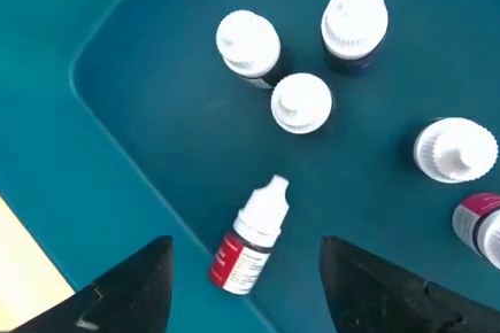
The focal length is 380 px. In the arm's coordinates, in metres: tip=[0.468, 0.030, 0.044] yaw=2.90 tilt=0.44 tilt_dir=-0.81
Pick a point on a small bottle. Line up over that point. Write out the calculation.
Small bottle: pixel (245, 249)
Spot straight below the gripper: (277, 233)
Gap right in the image ≈ -0.011 m
Gap up in the image ≈ -0.007 m
Image right, in the arm's axes = (cos(yaw), sin(yaw)) = (cos(2.90), sin(2.90)) = (-0.971, 0.239)
Image up, in the arm's axes = (-sin(yaw), cos(yaw)) = (-0.239, -0.971)
Move = gap right × image right + gap up × image up = -0.011 × (-0.971, 0.239) + (-0.007) × (-0.239, -0.971) = (0.012, 0.004) m
Target = tip + move = (0.468, 0.030) + (0.012, 0.004) = (0.480, 0.034) m
Length of the move = √(0.012² + 0.004²) = 0.013 m
Lined up before the move (within 0.02 m)? 0.013 < 0.02, so yes
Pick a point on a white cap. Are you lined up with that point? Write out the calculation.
White cap: pixel (456, 148)
Spot straight below the gripper: (277, 233)
Gap right in the image ≈ 0.051 m
Gap up in the image ≈ 0.032 m
Image right, in the arm's axes = (cos(yaw), sin(yaw)) = (cos(2.90), sin(2.90)) = (-0.971, 0.239)
Image up, in the arm's axes = (-sin(yaw), cos(yaw)) = (-0.239, -0.971)
Move = gap right × image right + gap up × image up = 0.051 × (-0.971, 0.239) + 0.032 × (-0.239, -0.971) = (-0.057, -0.019) m
Target = tip + move = (0.468, 0.030) + (-0.057, -0.019) = (0.411, 0.011) m
Length of the move = √((-0.057)² + (-0.019)²) = 0.060 m
Lined up (within 0.02 m)? 0.060 ≥ 0.02, so no
